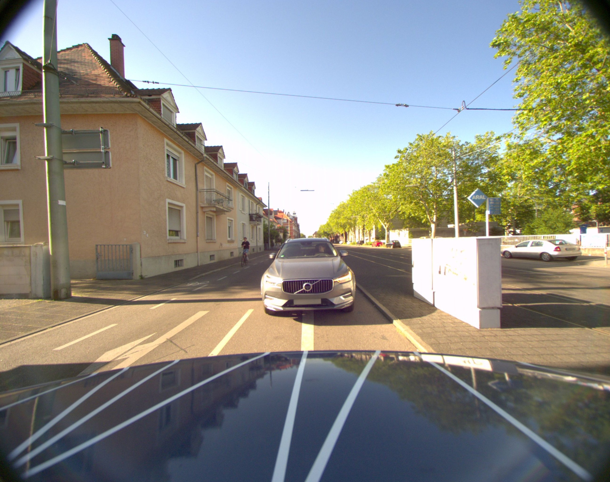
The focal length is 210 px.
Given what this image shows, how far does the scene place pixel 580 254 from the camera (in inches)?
514

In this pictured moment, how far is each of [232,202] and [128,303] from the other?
51.4ft

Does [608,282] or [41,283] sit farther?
[608,282]

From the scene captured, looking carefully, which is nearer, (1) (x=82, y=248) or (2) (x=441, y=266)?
(2) (x=441, y=266)

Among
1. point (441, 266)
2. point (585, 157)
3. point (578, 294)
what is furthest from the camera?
point (585, 157)

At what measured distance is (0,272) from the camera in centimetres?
581

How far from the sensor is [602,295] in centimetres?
546

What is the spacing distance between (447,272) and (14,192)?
16.3 meters

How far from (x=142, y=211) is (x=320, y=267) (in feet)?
30.0

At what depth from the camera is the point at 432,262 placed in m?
4.40

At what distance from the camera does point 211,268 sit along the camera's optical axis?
528 inches

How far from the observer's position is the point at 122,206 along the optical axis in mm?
9199

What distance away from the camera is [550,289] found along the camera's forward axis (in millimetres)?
6078

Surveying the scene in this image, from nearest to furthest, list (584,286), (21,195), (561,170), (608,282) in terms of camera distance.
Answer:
(584,286), (608,282), (21,195), (561,170)

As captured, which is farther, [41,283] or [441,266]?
[41,283]

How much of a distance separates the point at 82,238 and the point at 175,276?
3921 millimetres

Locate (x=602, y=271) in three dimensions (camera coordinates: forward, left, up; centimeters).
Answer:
(985, -1363, -130)

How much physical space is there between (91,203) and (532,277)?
17.8 meters

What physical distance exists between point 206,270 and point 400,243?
35.4 metres

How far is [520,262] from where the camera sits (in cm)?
1433

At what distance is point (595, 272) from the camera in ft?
31.4

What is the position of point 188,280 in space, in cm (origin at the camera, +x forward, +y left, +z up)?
(994, 545, -170)

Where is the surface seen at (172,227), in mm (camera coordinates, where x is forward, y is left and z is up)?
(11829, 7385, 868)
